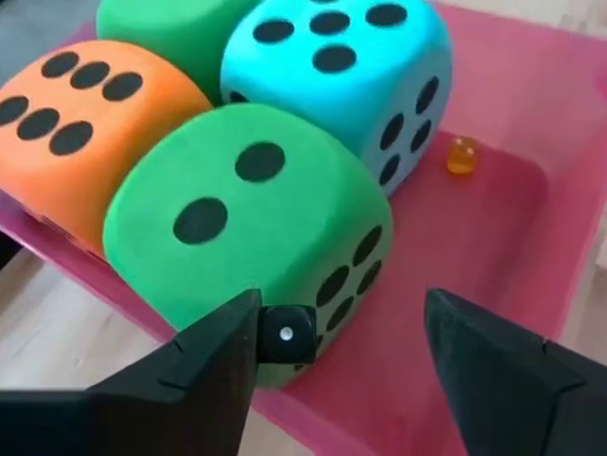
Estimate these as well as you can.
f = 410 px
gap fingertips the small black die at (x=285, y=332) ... 2 cm.
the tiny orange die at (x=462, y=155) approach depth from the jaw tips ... 12 cm.
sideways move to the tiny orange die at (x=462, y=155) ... 7 cm to the right.
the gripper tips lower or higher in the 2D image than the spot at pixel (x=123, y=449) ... Higher.
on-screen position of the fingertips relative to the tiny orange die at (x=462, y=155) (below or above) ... Below.
